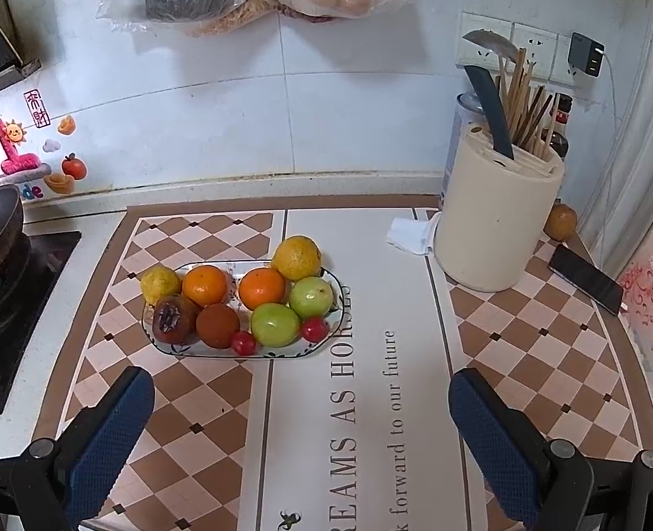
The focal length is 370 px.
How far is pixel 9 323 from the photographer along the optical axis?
0.47 metres

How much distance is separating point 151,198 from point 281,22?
1.369 feet

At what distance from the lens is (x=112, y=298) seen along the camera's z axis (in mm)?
515

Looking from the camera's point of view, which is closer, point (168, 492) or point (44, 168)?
point (168, 492)

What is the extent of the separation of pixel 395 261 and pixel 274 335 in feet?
0.77

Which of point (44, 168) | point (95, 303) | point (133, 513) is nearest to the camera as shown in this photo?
point (133, 513)

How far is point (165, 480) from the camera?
0.34 meters

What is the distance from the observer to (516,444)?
0.07m

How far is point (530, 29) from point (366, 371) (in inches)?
22.44

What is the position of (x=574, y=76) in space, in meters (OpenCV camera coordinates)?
(0.443, -0.327, 0.469)

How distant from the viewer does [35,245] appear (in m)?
0.60

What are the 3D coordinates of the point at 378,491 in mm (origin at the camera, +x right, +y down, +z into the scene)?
(59, 243, 338)

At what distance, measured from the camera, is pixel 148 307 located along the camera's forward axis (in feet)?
1.55

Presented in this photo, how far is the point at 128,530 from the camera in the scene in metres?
0.29

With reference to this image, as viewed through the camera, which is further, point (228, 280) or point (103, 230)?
point (103, 230)

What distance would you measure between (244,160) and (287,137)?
0.09m

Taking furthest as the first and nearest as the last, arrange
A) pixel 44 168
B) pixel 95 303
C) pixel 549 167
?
pixel 44 168, pixel 95 303, pixel 549 167

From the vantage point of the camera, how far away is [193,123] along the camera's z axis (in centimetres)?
55.7

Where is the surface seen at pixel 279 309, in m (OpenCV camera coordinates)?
(-0.057, 0.053, 0.437)

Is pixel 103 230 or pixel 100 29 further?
pixel 103 230

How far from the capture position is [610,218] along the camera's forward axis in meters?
0.54

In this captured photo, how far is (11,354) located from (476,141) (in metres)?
0.78

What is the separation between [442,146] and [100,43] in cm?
60.8
